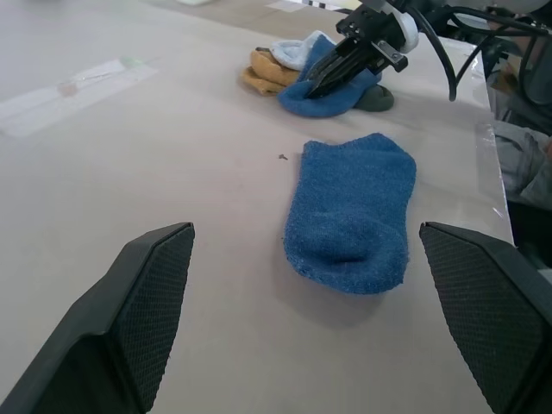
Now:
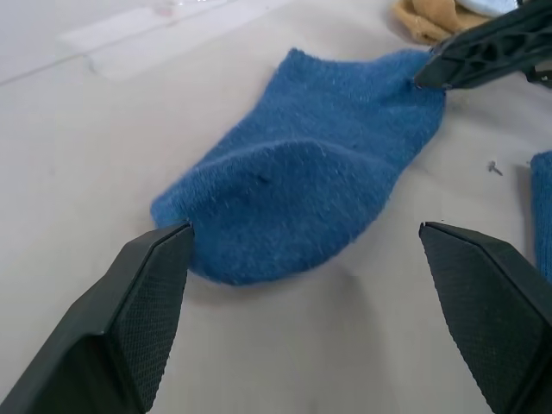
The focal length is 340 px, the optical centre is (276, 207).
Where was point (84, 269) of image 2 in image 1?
[3, 245]
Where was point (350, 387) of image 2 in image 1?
hidden
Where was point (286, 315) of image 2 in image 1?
hidden
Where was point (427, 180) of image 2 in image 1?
[243, 169]
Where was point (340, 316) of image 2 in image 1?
hidden
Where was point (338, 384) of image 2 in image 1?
hidden
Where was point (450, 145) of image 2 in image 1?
[263, 148]
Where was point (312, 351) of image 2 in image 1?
hidden
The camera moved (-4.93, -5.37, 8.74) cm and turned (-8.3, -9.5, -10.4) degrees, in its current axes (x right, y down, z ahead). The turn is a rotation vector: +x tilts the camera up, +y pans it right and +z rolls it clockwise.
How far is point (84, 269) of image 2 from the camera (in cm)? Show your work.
In image 1: (3, 245)
Lens distortion: small
Corrected for the turn = (3, 245) rotated by (8.3, 9.5, 10.4) degrees = (87, 154)
Shift in y = 154 - 269 = -115 px
Pixels from centre = 154 - 207 = -53 px
Depth = (focal length * move down - pixels from centre * move ahead) / shift = (340 * (-5.37) - (-53) * 8.74) / (-115) = (-1825.8 - (-463.22)) / (-115) = -1362.58 / (-115) = 11.8 cm
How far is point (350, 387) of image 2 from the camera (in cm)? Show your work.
In image 1: hidden, so can't triangulate
Estimated depth ≈ 10.4 cm
